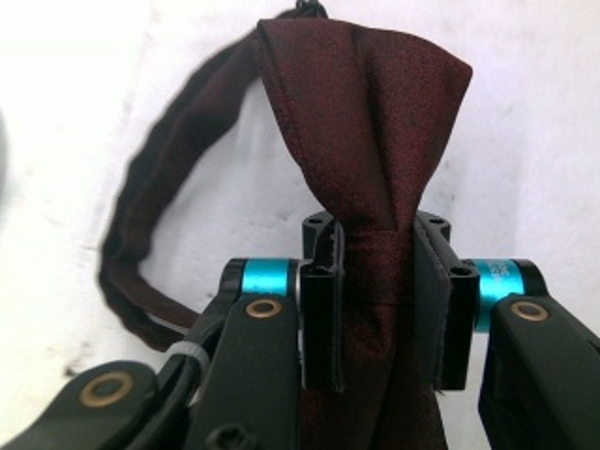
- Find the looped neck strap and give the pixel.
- x=137, y=233
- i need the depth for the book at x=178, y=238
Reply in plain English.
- I can't spot any book.
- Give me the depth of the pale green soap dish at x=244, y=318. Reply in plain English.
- I don't see any pale green soap dish in this image.
